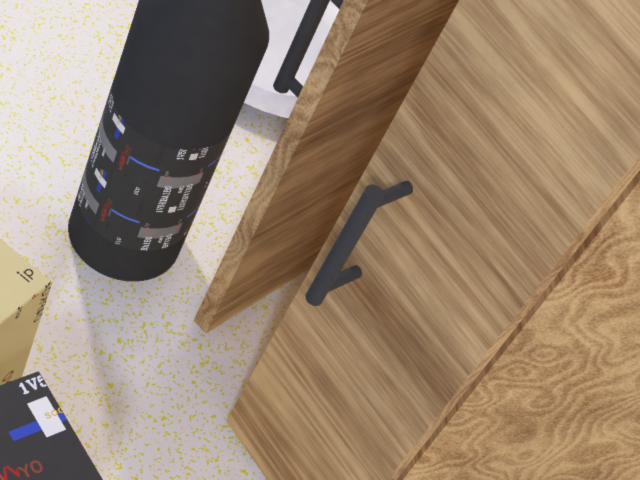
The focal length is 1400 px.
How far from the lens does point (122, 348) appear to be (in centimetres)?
101.2

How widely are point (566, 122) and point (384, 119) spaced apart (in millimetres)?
312

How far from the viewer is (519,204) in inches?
27.72

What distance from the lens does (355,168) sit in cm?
100.1

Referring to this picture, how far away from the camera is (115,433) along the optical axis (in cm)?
96.8

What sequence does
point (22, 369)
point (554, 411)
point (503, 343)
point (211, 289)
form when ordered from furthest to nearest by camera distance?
point (211, 289), point (22, 369), point (554, 411), point (503, 343)

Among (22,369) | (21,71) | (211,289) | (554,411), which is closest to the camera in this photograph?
(554,411)

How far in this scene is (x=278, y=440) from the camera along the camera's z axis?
0.954 metres

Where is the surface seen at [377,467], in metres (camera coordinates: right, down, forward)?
(0.036, 0.142, 0.874)

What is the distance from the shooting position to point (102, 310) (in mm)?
1026

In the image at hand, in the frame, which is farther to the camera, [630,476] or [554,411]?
[630,476]

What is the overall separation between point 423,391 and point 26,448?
0.233 metres

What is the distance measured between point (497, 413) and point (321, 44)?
1.779ft

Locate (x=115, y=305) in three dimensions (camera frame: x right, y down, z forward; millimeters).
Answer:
(-151, 48, 1032)

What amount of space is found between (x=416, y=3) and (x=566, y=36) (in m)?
0.210

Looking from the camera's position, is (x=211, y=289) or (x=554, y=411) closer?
(x=554, y=411)

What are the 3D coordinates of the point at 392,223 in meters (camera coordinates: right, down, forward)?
(0.041, -0.009, 0.786)

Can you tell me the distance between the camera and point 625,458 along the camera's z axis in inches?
34.57

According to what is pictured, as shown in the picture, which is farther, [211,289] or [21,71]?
[21,71]

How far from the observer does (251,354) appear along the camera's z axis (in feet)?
3.433

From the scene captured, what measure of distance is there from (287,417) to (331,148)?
0.182 m

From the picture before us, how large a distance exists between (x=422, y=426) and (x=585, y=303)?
0.142 metres

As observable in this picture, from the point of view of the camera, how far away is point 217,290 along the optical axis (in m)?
1.006
